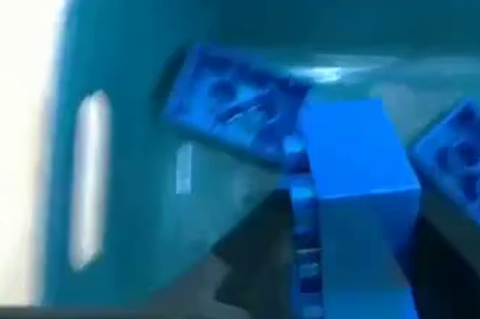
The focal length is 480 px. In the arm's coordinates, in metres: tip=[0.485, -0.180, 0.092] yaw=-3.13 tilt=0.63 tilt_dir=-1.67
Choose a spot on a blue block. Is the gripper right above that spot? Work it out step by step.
Blue block: at (466, 158)
Going straight down, the gripper lands at: (341, 212)
Error right in the image ≈ 0.058 m
Error up in the image ≈ 0.027 m
Image right, in the arm's axes = (cos(yaw), sin(yaw)) = (cos(-3.13), sin(-3.13)) = (-1.000, -0.012)
Image up, in the arm's axes = (-sin(yaw), cos(yaw)) = (0.012, -1.000)
Move = error right × image right + error up × image up = 0.058 × (-1.000, -0.012) + 0.027 × (0.012, -1.000) = (-0.058, -0.028) m
Target = tip + move = (0.485, -0.180) + (-0.058, -0.028) = (0.427, -0.208) m
Distance to move = √((-0.058)² + (-0.028)²) = 0.064 m
Lined up (within 0.02 m)? 0.064 ≥ 0.02, so no
